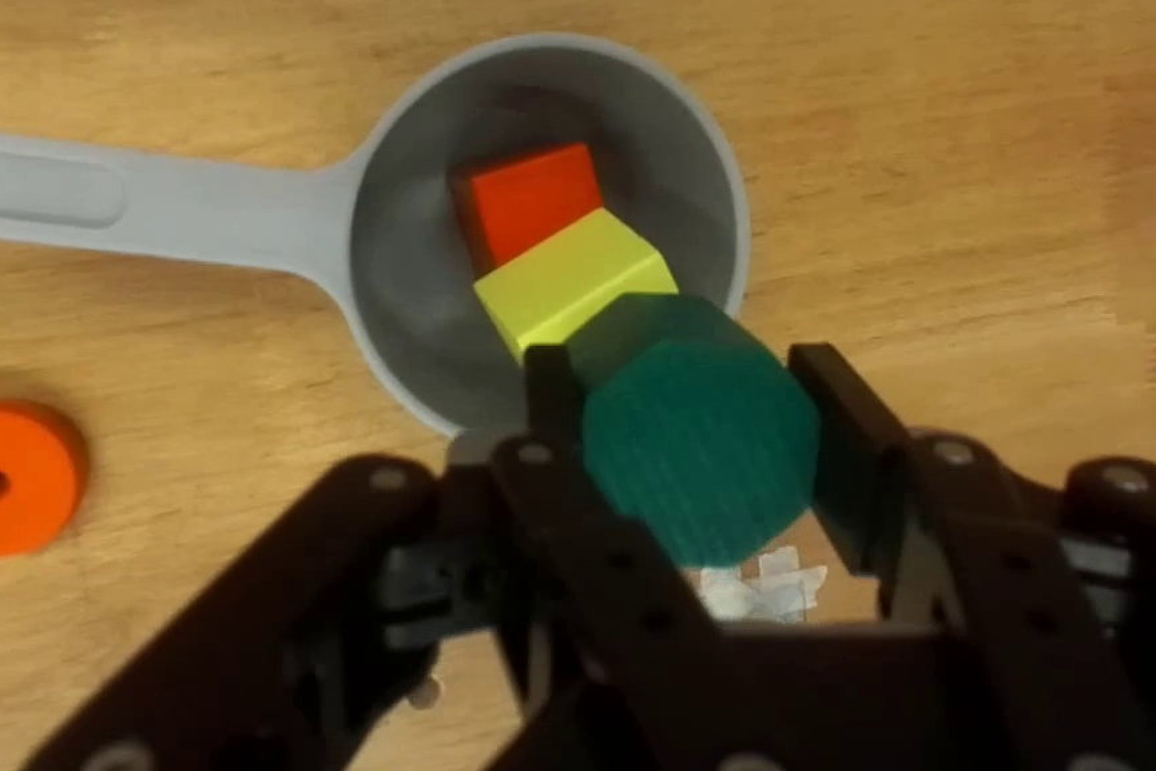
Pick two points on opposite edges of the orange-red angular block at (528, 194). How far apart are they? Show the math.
Physical span ≈ 2.0 cm
Edges: (518, 156), (541, 241)
Span in the image = √((541 - 518)² + (241 - 156)²) = 88 px
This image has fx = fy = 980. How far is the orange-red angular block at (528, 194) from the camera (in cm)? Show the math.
Distance from the camera = focal length × physical span / span in the image = 980 × 2.0 / 88 = 22.3 cm
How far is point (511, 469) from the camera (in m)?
0.122
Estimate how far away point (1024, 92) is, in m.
0.284
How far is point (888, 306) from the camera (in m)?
0.284
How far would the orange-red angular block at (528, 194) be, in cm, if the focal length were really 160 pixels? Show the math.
Distance from the camera = focal length × physical span / span in the image = 160 × 2.0 / 88 = 3.6 cm
